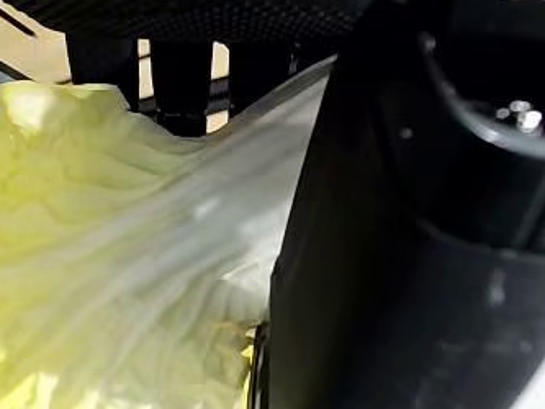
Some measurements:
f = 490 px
[INFO] d(the surface at (151,28), the surface at (30,175)): 5.3 cm
[INFO] d(the surface at (9,295), the surface at (323,185)): 8.7 cm
[INFO] d(the surface at (310,226), the surface at (184,285)): 4.5 cm
[INFO] camera range to the surface at (30,175): 11.3 cm
[INFO] camera range to the surface at (151,28): 8.2 cm
